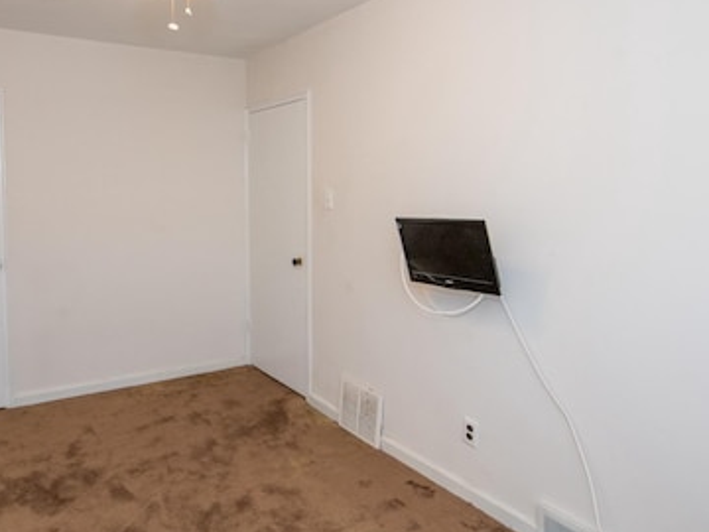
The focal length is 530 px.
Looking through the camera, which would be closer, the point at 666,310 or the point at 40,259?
the point at 666,310

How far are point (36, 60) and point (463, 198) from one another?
2.85 metres

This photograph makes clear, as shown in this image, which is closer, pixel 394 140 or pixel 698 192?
pixel 698 192

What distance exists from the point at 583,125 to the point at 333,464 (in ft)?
6.66

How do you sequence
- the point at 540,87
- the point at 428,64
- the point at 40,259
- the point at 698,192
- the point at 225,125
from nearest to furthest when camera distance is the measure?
the point at 698,192, the point at 540,87, the point at 428,64, the point at 40,259, the point at 225,125

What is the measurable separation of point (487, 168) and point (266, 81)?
2.05m

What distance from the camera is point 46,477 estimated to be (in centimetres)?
257

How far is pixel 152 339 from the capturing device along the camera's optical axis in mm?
3862

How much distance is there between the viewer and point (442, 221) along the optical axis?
2.44 metres

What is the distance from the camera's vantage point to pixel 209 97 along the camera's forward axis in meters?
3.88

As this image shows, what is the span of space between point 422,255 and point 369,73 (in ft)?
3.67

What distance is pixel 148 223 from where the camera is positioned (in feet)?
12.2

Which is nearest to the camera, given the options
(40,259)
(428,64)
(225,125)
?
(428,64)

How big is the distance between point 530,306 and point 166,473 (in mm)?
1938

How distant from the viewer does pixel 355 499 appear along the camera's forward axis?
8.70 ft

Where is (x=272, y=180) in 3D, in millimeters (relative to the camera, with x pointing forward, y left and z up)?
(3857, 632, 647)

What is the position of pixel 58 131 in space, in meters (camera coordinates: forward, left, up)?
(3.25, 2.03, 0.92)

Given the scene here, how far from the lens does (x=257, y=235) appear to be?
412cm

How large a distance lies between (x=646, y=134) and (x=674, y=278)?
49 cm

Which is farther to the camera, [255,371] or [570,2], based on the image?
[255,371]

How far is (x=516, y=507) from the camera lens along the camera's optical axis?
253 centimetres

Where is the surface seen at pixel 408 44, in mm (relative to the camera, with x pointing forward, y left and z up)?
(2721, -256, 1146)

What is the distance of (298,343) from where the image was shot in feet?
12.5
